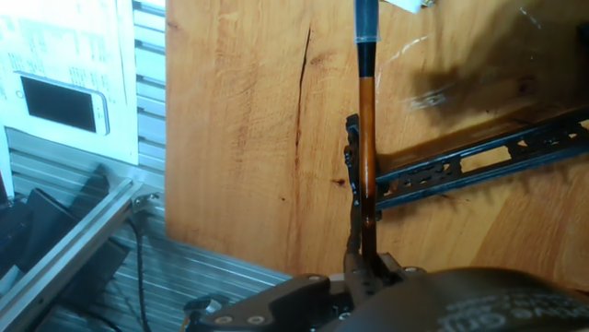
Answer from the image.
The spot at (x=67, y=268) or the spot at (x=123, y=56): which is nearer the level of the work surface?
spot at (x=123, y=56)
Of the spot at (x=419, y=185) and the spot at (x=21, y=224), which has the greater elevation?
spot at (x=21, y=224)
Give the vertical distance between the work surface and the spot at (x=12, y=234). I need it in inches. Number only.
6.8
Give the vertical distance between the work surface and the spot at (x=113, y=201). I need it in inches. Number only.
2.0
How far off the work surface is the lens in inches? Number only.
17.9
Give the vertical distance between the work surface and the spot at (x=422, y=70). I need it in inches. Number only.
0.0
